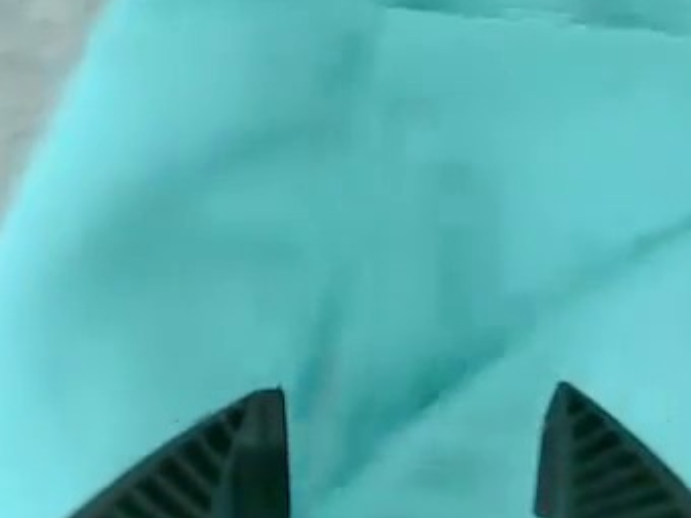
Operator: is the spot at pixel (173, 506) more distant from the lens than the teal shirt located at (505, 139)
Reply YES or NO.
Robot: NO
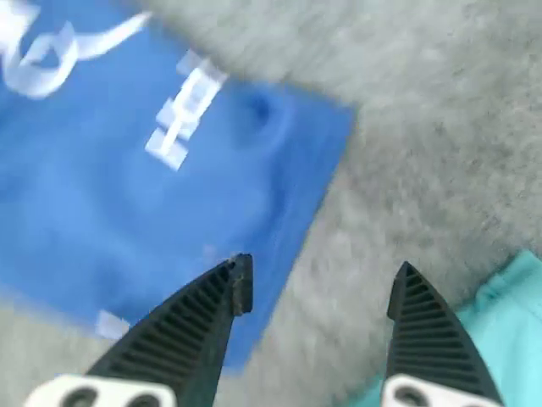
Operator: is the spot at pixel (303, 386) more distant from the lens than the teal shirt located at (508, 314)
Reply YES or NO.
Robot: YES
